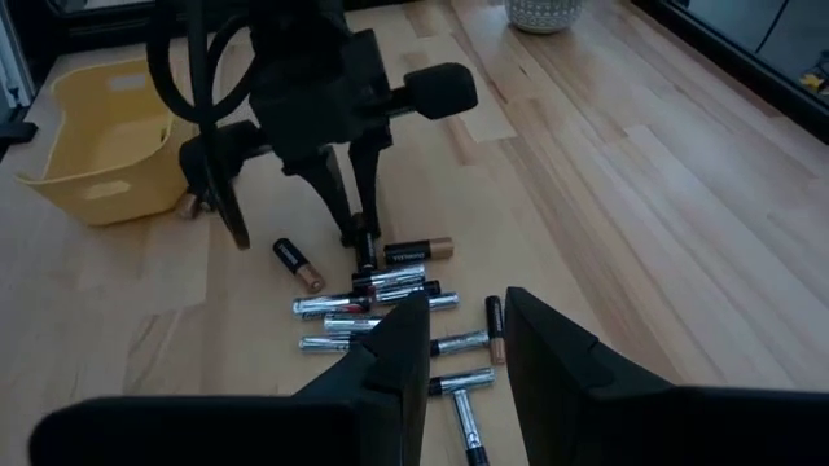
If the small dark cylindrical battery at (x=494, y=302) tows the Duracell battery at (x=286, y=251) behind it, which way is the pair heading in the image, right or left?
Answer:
right
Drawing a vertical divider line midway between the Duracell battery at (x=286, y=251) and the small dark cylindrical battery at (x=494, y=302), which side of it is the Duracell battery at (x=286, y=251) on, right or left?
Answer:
left
